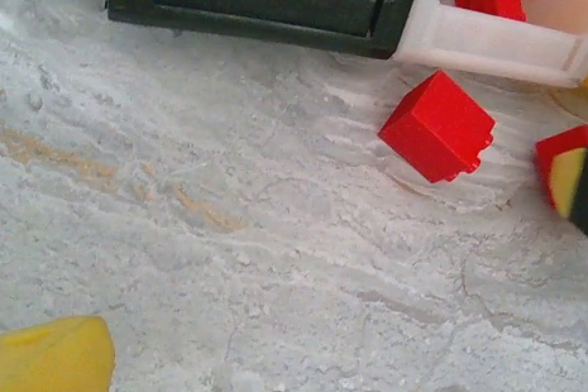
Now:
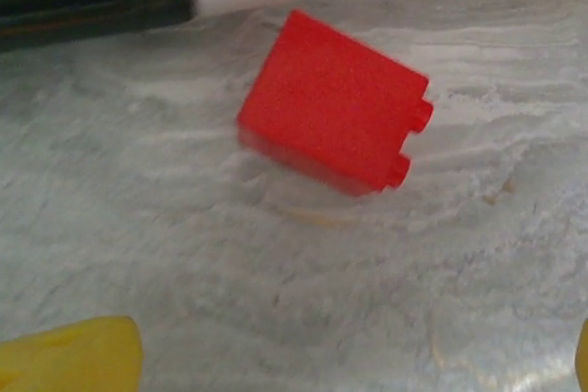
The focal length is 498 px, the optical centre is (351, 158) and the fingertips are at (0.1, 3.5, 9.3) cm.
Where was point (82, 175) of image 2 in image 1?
[294, 126]
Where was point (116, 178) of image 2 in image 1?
[311, 134]
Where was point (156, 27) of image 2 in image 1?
[373, 57]
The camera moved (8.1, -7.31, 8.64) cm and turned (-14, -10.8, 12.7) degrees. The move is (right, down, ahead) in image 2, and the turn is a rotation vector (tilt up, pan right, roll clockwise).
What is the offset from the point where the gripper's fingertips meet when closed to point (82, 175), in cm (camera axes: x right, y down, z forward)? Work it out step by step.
Match in image 1: (294, 126)
Lens distortion: small
With the camera's turn undone = (294, 126) rotated by (14, 10.8, -12.7) degrees = (368, 4)
Disparity in x = 368 - 82 = 286 px
Pixels from centre = 368 - 351 = 17 px
Depth = (focal length × move right - pixels from centre × move ahead) / disparity = (498 × 8.1 - 17 × 8.64) / 286 = (4033.8 - 146.88) / 286 = 3886.92 / 286 = 13.6 cm
Right of the camera = (x - centre x) × depth / focal length = (82 - 351) × 13.6 / 498 = -7.3 cm
Down from the camera = (y - centre y) × depth / focal length = (175 - 158) × 13.6 / 498 = 0.5 cm
From the fingertips = (right, down, depth) - fingertips = (-7.3, 0.5, 13.6) - (0.1, 3.5, 9.3) = (-7.4, -3.0, 4.3) cm
Is that point where the fingertips would close? no
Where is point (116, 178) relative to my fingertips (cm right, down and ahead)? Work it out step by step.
Match in image 1: (311, 134)
Lens distortion: small
With the camera's turn undone = (311, 134) rotated by (14, 10.8, -12.7) degrees = (387, 8)
Disparity in x = 387 - 116 = 271 px
Pixels from centre = 387 - 351 = 36 px
Depth = (focal length × move right - pixels from centre × move ahead) / disparity = (498 × 8.1 - 36 × 8.64) / 271 = (4033.8 - 311.04) / 271 = 3722.76 / 271 = 13.7 cm
Right of the camera = (x - centre x) × depth / focal length = (116 - 351) × 13.7 / 498 = -6.5 cm
Down from the camera = (y - centre y) × depth / focal length = (178 - 158) × 13.7 / 498 = 0.6 cm
From the fingertips = (right, down, depth) - fingertips = (-6.5, 0.6, 13.7) - (0.1, 3.5, 9.3) = (-6.6, -2.9, 4.4) cm
Is that point where the fingertips would close? no
